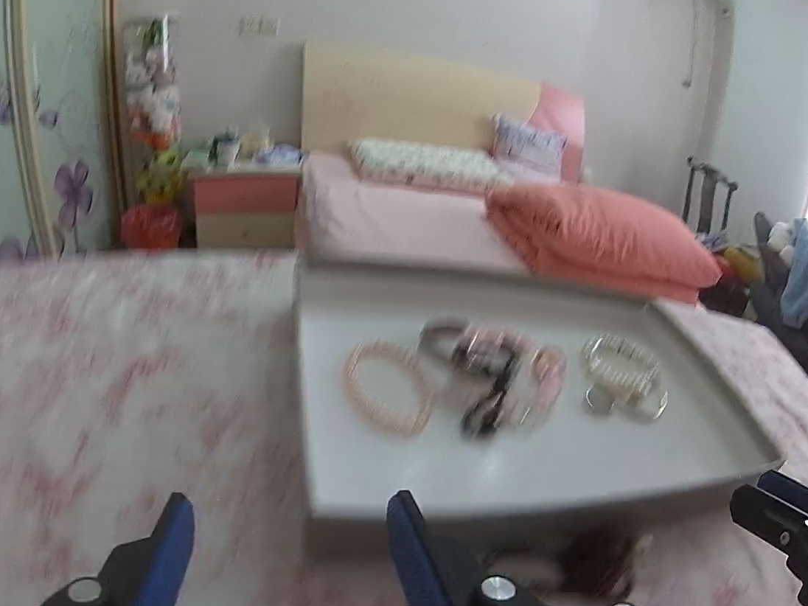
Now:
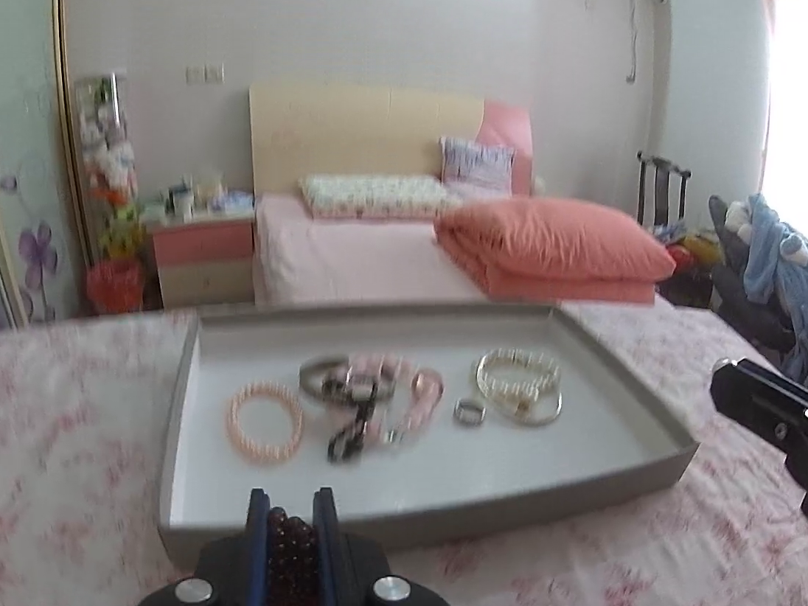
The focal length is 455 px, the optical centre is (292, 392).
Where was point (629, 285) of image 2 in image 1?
[675, 288]
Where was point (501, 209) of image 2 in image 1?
[558, 194]
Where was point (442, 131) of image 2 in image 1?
[497, 109]
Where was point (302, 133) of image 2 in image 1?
[355, 94]
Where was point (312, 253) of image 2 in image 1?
[362, 214]
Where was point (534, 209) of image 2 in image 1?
[590, 199]
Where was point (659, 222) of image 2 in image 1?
[702, 229]
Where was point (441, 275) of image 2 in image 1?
[491, 251]
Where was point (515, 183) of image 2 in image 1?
[564, 169]
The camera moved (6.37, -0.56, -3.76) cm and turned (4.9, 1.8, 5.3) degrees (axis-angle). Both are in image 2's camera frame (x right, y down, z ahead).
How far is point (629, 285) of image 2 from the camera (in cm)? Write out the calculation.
In image 1: (675, 288)
Lens distortion: too large to triangulate
Depth by eye ≈ 108.8 cm
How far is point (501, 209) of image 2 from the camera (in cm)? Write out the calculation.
In image 1: (558, 194)
Lens distortion: too large to triangulate
Depth by eye ≈ 117.9 cm
